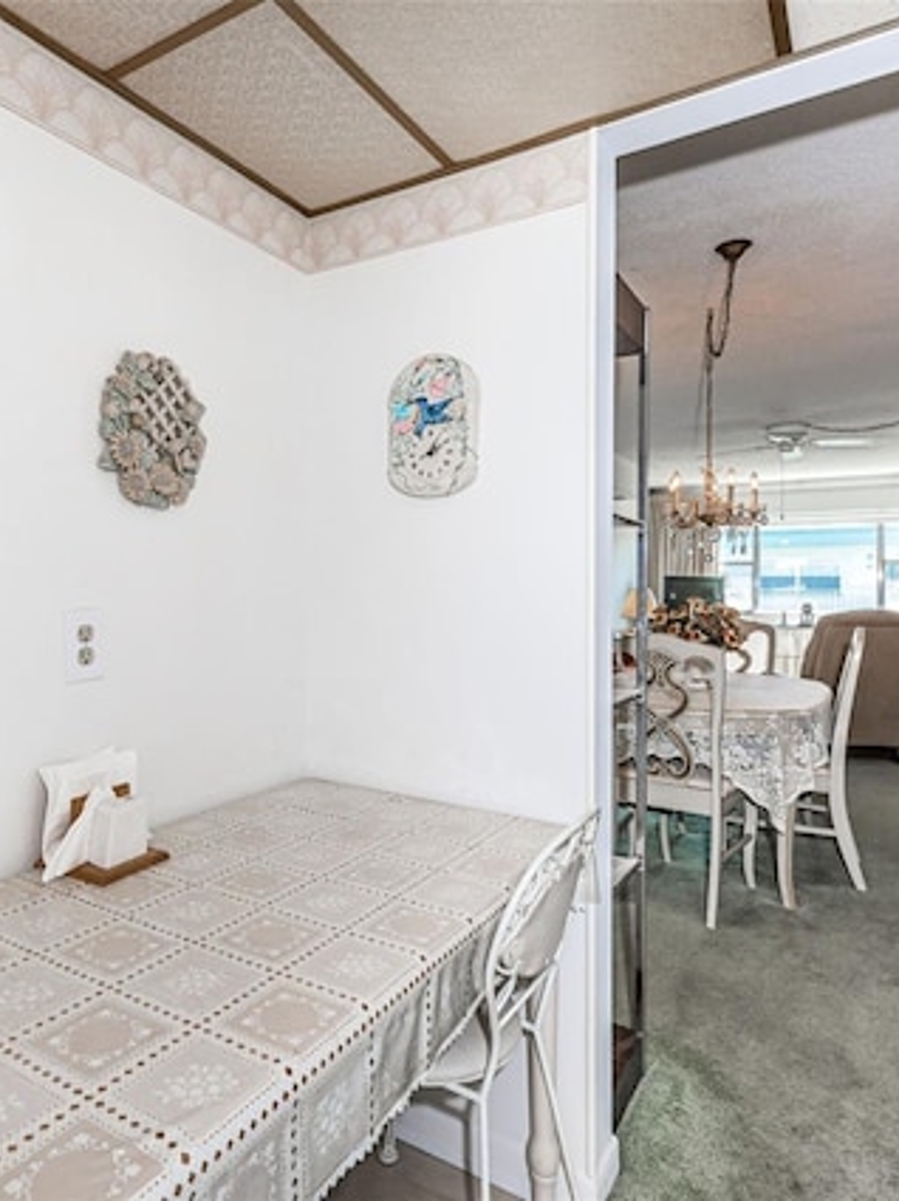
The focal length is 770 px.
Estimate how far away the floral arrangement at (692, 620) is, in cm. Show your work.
Edges: (653, 612), (745, 635)
Real size ≈ 39.5 cm
Apparent size = √((745 − 653)² + (635 − 612)²) = 95 px
Distance from the camera = focal length × real size / apparent size = 770 × 39.5 / 95 = 320.2 cm
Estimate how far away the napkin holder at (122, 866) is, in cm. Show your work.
Edges: (71, 800), (169, 858)
Real size ≈ 19.9 cm
Apparent size = √((169 − 71)² + (858 − 800)²) = 114 px
Distance from the camera = focal length × real size / apparent size = 770 × 19.9 / 114 = 134.4 cm
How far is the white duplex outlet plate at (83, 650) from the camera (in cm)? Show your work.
Edges: (82, 608), (82, 682)
Real size ≈ 14.3 cm
Apparent size = 682 − 608 = 74 px
Distance from the camera = focal length × real size / apparent size = 770 × 14.3 / 74 = 148.8 cm
